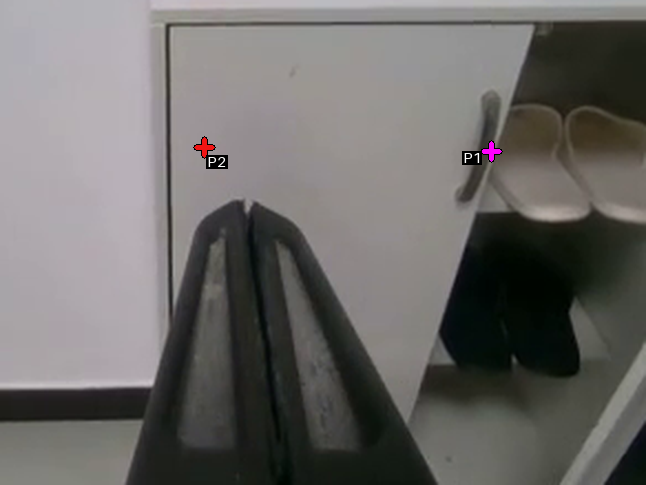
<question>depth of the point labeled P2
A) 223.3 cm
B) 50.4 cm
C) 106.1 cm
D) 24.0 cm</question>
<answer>B) 50.4 cm</answer>
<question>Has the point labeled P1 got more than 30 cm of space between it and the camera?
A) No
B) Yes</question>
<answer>B) Yes</answer>
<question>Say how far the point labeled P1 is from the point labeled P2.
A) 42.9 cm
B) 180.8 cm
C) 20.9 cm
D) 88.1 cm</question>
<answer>C) 20.9 cm</answer>
